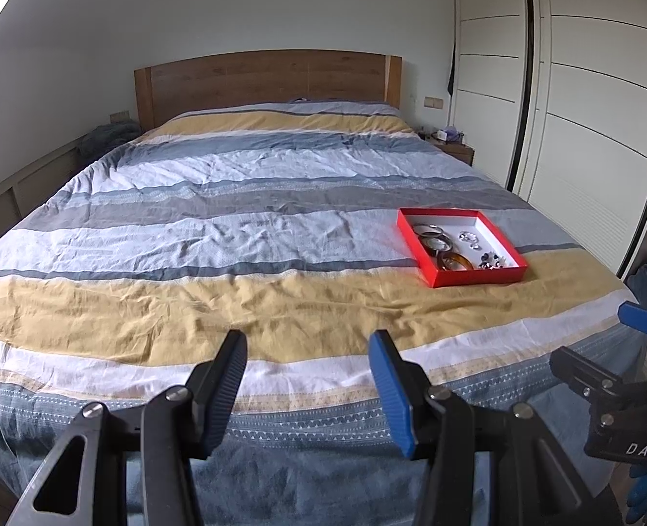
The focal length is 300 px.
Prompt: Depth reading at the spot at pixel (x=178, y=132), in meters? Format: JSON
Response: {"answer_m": 1.35}

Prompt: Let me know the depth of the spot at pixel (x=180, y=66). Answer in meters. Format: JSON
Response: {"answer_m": 1.49}

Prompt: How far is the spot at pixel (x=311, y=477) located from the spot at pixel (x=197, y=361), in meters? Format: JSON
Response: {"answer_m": 0.19}

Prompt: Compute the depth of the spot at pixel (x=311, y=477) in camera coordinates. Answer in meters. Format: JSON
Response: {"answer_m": 0.21}

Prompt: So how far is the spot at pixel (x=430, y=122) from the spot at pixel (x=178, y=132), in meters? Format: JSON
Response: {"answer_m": 1.83}

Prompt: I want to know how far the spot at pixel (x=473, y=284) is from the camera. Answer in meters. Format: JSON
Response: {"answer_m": 0.45}

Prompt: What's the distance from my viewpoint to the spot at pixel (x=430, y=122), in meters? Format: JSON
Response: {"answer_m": 2.07}

